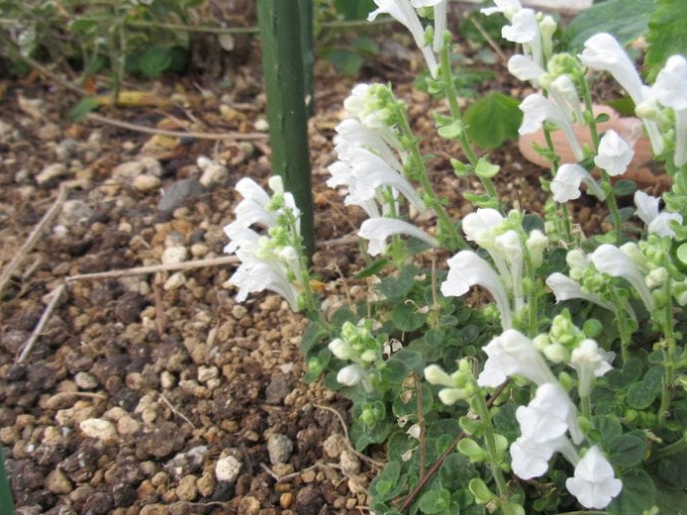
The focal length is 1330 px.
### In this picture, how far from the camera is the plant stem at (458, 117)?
Around 0.318 m

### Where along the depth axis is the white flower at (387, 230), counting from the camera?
Around 0.337 m

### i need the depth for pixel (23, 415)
Around 0.383 m

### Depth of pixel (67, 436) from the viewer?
Around 0.376 m

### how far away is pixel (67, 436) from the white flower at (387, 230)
Around 0.116 m

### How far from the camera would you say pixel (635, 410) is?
Around 0.311 m

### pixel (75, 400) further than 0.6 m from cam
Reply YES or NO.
NO

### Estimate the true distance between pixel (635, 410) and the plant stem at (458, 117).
Around 0.081 m

